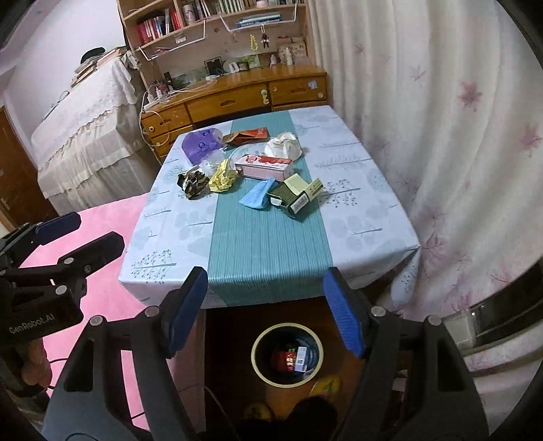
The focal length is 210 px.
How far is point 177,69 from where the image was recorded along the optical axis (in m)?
1.271

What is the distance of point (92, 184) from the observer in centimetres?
131.4

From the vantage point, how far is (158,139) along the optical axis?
1248mm

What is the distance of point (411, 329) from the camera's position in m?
0.062

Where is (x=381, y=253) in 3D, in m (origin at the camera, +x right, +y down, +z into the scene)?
(0.213, 0.076, 0.337)

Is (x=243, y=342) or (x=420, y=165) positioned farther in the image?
(x=243, y=342)

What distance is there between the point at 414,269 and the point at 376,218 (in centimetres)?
15.0

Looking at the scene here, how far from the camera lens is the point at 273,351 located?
2.531ft

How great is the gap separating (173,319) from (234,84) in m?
1.258

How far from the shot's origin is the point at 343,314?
0.081m

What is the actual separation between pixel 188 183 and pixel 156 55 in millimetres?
1248

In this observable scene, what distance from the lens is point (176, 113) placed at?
1.125 metres

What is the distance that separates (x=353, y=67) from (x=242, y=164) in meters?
0.670

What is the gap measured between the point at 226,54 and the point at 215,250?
155.0 cm

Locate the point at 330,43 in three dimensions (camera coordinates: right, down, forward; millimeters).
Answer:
(335, -888, 780)

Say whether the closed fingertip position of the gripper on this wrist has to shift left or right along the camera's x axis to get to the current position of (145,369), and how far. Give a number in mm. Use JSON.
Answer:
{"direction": "left", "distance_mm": 42}

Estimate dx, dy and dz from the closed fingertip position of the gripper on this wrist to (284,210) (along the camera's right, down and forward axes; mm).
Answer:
(37, -42, 302)

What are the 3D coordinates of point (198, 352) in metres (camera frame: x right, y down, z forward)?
(-0.221, 0.452, 0.530)

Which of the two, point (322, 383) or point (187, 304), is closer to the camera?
point (187, 304)

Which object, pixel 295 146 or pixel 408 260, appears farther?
pixel 295 146

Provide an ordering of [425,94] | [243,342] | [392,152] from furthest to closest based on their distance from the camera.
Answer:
1. [243,342]
2. [392,152]
3. [425,94]

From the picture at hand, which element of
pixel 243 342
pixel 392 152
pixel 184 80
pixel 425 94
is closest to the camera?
pixel 425 94

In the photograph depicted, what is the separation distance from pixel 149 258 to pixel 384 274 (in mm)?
530

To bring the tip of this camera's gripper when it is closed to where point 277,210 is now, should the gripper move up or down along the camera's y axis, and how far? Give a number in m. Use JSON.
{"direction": "up", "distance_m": 0.042}

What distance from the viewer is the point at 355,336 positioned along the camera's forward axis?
2.65 inches

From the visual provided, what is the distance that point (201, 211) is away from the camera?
493 mm

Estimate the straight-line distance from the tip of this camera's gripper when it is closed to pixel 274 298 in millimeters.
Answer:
318
